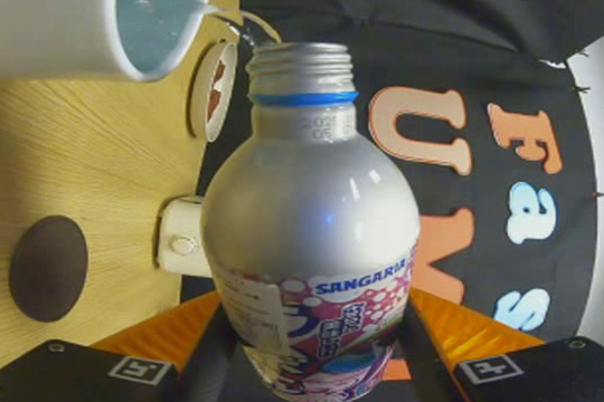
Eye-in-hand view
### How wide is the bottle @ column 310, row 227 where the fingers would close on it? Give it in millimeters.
62

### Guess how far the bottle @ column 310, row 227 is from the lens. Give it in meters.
0.087

